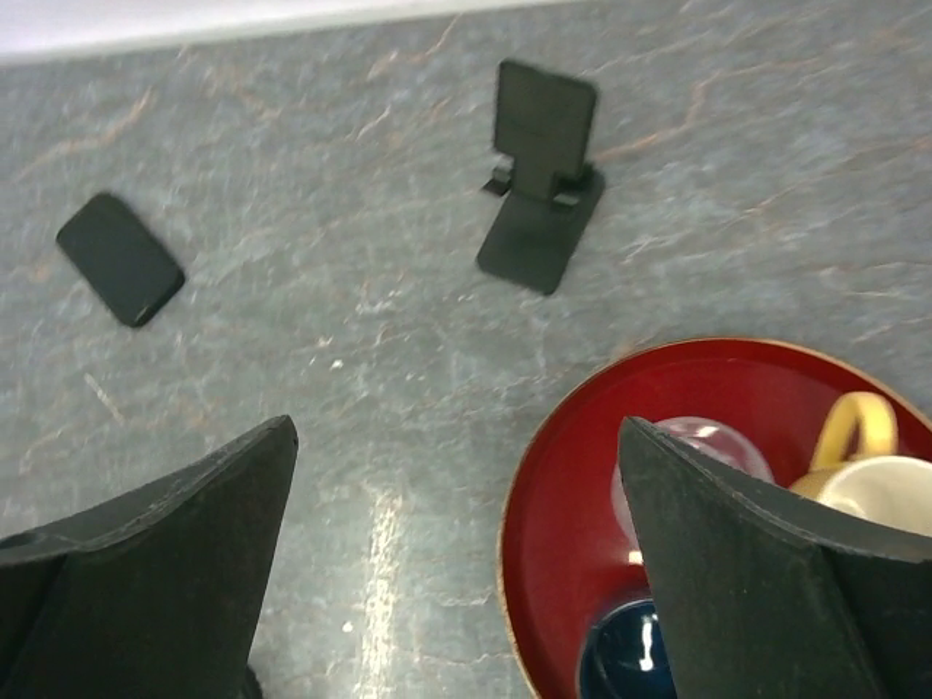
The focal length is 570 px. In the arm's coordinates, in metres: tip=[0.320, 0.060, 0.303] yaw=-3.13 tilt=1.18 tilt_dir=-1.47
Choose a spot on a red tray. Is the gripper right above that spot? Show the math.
Red tray: at (568, 561)
Where the gripper would land: (546, 492)
Offset right in the picture ≈ 0.012 m
Offset up in the picture ≈ -0.047 m
Picture right, in the arm's axes = (cos(yaw), sin(yaw)) = (cos(-3.13), sin(-3.13)) = (-1.000, -0.012)
Picture up, in the arm's axes = (-sin(yaw), cos(yaw)) = (0.012, -1.000)
Move = offset right × picture right + offset up × picture up = 0.012 × (-1.000, -0.012) + (-0.047) × (0.012, -1.000) = (-0.013, 0.047) m
New position = tip + move = (0.320, 0.060) + (-0.013, 0.047) = (0.307, 0.107) m
Distance to move = √((-0.013)² + 0.047²) = 0.049 m
Lined up (within 0.02 m)? 0.049 ≥ 0.02, so no
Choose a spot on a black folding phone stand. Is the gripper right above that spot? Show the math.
Black folding phone stand: at (545, 112)
Where the gripper would land: (546, 492)
Offset right in the picture ≈ 0.021 m
Offset up in the picture ≈ 0.227 m
Picture right, in the arm's axes = (cos(yaw), sin(yaw)) = (cos(-3.13), sin(-3.13)) = (-1.000, -0.012)
Picture up, in the arm's axes = (-sin(yaw), cos(yaw)) = (0.012, -1.000)
Move = offset right × picture right + offset up × picture up = 0.021 × (-1.000, -0.012) + 0.227 × (0.012, -1.000) = (-0.018, -0.227) m
New position = tip + move = (0.320, 0.060) + (-0.018, -0.227) = (0.302, -0.167) m
Distance to move = √((-0.018)² + (-0.227)²) = 0.228 m
Lined up (within 0.02 m)? 0.228 ≥ 0.02, so no
